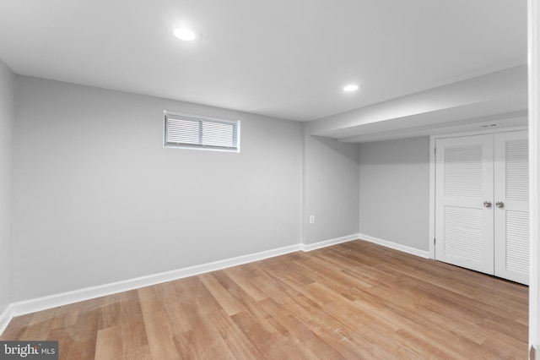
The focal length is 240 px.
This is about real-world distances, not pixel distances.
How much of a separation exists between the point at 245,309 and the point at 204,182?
1.64m

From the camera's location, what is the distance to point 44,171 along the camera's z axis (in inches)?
91.2

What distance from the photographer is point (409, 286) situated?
281 cm

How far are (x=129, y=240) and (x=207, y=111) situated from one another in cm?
185

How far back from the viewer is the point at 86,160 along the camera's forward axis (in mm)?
2498

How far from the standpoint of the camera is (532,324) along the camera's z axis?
43 cm

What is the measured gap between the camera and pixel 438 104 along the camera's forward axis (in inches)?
94.3

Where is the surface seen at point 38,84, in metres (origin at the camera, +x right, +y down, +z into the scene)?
(-2.23, -0.92, 2.28)

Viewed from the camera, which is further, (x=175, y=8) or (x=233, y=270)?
(x=233, y=270)

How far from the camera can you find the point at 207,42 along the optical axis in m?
1.69

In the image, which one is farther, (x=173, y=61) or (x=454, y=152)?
(x=454, y=152)

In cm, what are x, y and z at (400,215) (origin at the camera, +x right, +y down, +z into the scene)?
(228, 63, 414)

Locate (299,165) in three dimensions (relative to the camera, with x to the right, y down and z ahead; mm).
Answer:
(502, -255, 4090)

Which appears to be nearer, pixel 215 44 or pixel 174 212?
pixel 215 44

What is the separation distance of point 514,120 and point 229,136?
11.1 ft

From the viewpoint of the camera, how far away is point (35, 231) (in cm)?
229

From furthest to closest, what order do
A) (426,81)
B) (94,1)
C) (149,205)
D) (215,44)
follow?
(149,205) > (426,81) > (215,44) > (94,1)

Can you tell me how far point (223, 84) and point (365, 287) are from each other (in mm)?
2778

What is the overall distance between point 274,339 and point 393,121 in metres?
2.68

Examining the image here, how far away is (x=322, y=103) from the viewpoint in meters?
3.05

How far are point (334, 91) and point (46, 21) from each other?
240cm

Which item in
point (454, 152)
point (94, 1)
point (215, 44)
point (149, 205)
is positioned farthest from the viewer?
point (454, 152)

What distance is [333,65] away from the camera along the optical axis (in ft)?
6.64
